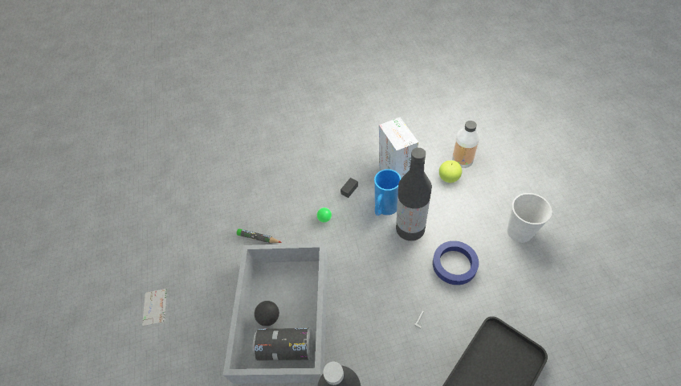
### What's the distance from my viewpoint to the bottle near <466, 145>? Tell me briefly.
115.8 centimetres.

### Tell me how far into the scene the ball near <267, 313> sits, measured from the camera. Tell me briefly.
Maybe 96.7 centimetres.

### which is nearer, the surface at <153, 315> or the surface at <304, 21>
Tell me briefly.
It looks like the surface at <153, 315> is nearer.

### In terms of distance from the camera, does the surface at <146, 298> exceed the surface at <159, 199>? Yes or no?
No.

### How far is the mug near <386, 195> from where the picture was taken? Tell me briefly.
About 108.6 centimetres.

### The surface at <480, 330> — depth? Tell me briefly.
Estimated at 96.2 centimetres.

### Check: the surface at <324, 108> nearer than 90 centimetres to camera? Yes or no?
No.

### How far is the surface at <276, 248> from where the picture was taken? Tell me briefly.
Looks like 104.3 centimetres.

